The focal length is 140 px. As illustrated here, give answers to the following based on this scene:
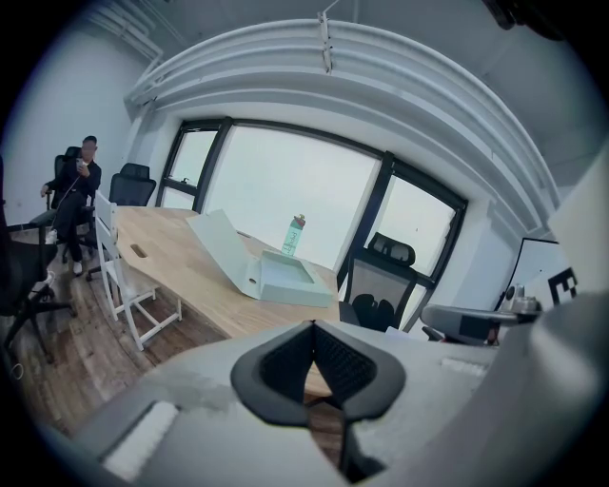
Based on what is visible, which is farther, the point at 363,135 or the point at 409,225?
the point at 409,225

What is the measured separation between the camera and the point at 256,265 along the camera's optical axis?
57.7 centimetres

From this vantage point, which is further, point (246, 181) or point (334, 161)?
point (246, 181)

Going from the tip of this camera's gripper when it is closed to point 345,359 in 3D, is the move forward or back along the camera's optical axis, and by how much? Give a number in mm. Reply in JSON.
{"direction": "back", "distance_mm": 41}

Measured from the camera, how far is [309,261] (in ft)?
4.217

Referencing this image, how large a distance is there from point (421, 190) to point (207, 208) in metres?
2.167

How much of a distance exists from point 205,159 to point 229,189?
57.3 cm

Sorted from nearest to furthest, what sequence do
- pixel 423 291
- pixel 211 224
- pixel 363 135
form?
pixel 211 224 < pixel 363 135 < pixel 423 291

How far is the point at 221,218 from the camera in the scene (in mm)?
510

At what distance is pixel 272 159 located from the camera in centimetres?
123.0

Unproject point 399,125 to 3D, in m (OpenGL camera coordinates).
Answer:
(0.640, 0.846, -0.716)

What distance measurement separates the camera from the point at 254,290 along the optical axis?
41.1 cm

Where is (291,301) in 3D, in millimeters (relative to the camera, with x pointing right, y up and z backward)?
(-48, -171, -426)

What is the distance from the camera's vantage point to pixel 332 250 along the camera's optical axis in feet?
4.072

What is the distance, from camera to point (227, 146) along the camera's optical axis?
1283 millimetres

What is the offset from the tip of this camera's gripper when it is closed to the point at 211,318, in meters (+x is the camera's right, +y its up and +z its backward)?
(-0.214, -0.103, -0.147)

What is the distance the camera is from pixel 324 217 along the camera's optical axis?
1218 mm

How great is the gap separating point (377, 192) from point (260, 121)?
4.375ft

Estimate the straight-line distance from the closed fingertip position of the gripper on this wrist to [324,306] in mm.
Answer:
404

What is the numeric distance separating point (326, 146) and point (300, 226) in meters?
0.890

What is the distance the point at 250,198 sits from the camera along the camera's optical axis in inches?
51.61

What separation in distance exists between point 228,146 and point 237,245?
1.468 metres

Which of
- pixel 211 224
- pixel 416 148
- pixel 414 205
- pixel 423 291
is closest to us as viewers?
pixel 211 224

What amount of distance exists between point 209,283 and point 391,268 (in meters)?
0.985

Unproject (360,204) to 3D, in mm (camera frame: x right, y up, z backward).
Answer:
(450, 351, -1151)

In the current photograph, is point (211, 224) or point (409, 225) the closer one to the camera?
point (211, 224)

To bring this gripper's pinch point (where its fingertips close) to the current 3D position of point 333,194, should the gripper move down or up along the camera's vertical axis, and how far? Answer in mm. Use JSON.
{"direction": "up", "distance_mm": 499}
